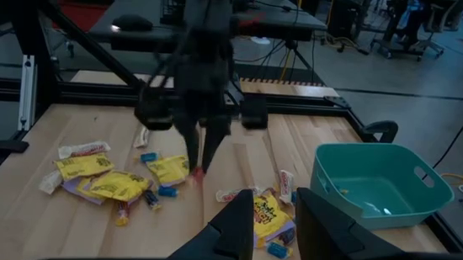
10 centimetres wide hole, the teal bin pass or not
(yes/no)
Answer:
No.
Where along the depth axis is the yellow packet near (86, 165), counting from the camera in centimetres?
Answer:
45.1
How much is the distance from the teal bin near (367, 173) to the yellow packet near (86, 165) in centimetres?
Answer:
51.5
